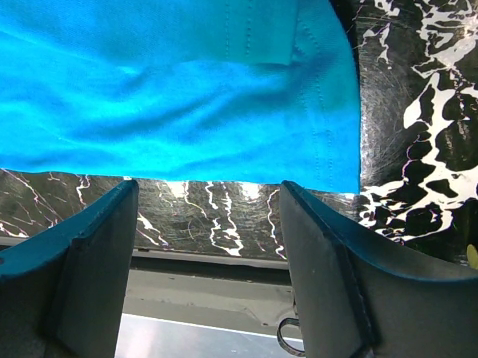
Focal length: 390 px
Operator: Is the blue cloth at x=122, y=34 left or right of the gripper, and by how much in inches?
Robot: 1.1 to the left
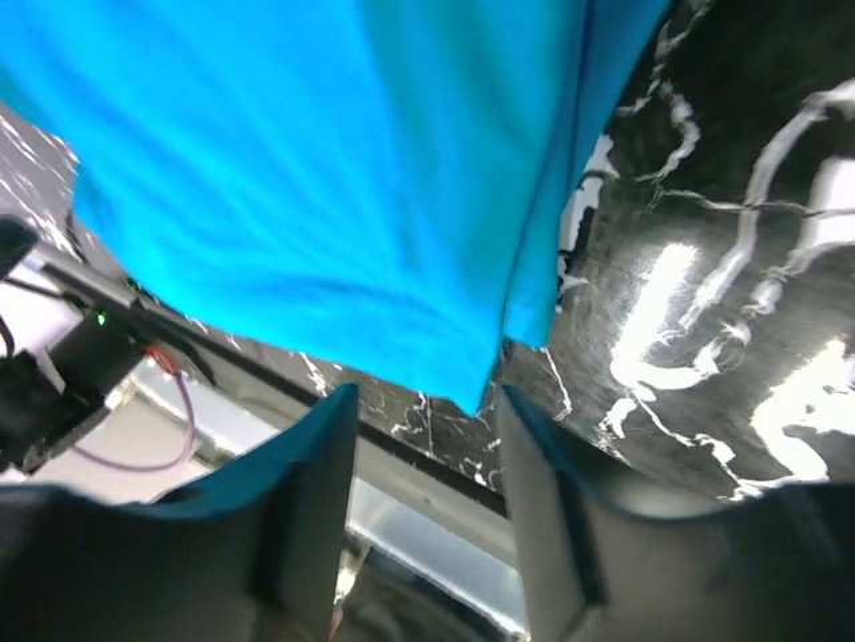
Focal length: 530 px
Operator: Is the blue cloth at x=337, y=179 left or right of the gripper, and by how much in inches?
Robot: 0.9 to the left
